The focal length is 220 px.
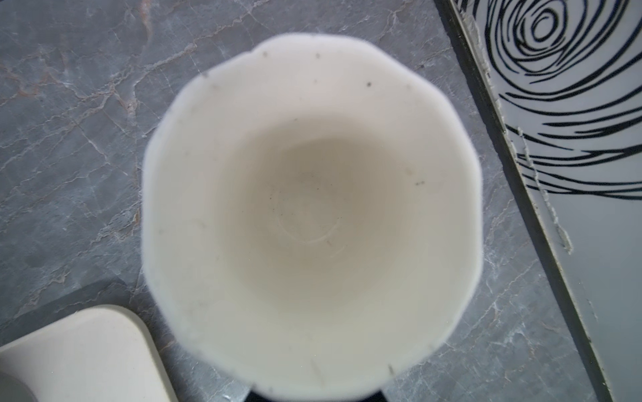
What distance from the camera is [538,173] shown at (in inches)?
9.34

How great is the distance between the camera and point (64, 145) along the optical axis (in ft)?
0.57

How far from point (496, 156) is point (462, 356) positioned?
0.550 ft

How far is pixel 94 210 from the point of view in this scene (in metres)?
0.17

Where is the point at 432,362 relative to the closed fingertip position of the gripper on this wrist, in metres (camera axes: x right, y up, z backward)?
(0.102, -0.080, -0.098)

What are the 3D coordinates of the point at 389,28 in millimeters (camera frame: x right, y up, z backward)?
(67, 141, -198)

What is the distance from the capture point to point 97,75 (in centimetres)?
17.7

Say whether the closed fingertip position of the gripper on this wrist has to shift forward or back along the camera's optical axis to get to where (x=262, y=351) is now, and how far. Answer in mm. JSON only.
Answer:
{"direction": "back", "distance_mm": 28}

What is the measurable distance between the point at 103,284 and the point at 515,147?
41.2 centimetres

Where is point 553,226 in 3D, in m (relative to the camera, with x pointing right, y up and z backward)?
(0.262, -0.027, -0.244)

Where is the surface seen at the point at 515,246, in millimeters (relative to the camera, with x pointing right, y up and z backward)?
(181, -39, -202)

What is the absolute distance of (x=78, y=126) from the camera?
0.574 ft

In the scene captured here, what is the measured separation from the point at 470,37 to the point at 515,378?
0.32 metres

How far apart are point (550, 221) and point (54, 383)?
1.545ft

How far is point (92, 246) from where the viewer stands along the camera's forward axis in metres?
0.17

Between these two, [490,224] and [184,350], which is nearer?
[184,350]

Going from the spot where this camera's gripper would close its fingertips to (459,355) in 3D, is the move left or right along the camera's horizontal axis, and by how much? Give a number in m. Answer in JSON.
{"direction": "right", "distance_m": 0.126}

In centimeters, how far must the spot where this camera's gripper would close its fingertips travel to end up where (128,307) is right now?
16.8

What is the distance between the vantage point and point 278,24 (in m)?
0.19

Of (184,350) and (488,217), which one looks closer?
(184,350)

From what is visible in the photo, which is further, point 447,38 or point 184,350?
point 447,38

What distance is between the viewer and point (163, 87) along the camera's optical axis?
0.18m

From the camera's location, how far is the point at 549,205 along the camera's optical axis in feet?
0.79

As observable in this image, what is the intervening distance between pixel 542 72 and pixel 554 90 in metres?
0.02

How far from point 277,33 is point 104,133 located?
0.520ft
